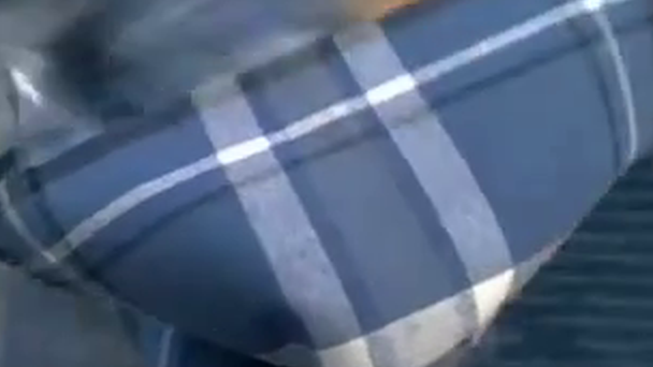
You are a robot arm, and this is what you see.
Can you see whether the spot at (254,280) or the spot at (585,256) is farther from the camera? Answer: spot at (585,256)
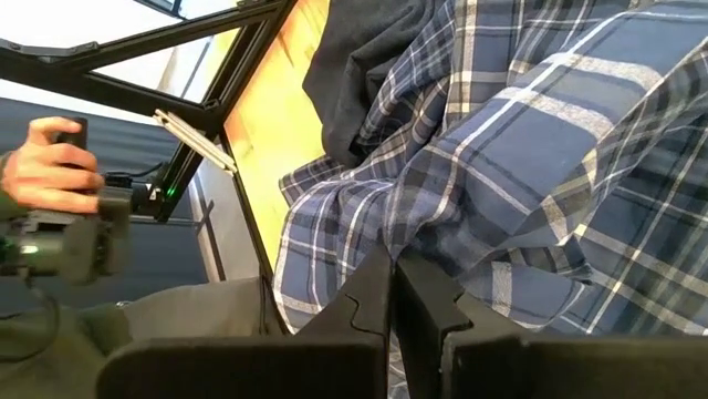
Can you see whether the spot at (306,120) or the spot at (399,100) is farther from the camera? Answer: spot at (306,120)
